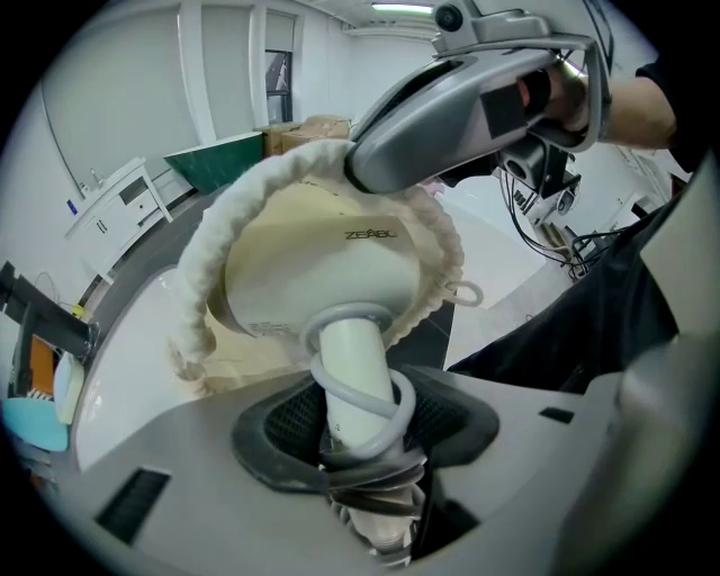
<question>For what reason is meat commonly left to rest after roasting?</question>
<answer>Meat is rested so that it retains more of its juices when it is carved.</answer>
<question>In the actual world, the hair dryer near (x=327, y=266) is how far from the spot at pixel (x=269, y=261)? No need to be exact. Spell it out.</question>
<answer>three centimetres</answer>
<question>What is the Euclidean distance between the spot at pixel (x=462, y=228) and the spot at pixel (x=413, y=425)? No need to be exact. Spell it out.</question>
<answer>one hundred one centimetres</answer>
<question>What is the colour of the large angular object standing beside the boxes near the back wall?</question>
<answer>The object is dark green.</answer>
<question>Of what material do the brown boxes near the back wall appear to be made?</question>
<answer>Cardboard</answer>
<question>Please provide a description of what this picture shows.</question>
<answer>A wide-angle view of a room shows a pale hair dryer with a cord wrapped around its handle, positioned in front of the gripper and an open, gathered fabric bag, while a person's arm reaches in from the right.</answer>
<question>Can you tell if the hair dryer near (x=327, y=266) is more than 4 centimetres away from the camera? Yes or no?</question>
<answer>yes</answer>
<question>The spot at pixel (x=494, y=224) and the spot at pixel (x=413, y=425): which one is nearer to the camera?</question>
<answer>the spot at pixel (x=413, y=425)</answer>
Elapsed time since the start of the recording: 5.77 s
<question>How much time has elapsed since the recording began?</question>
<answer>The elapsed time is 5.77 seconds.</answer>
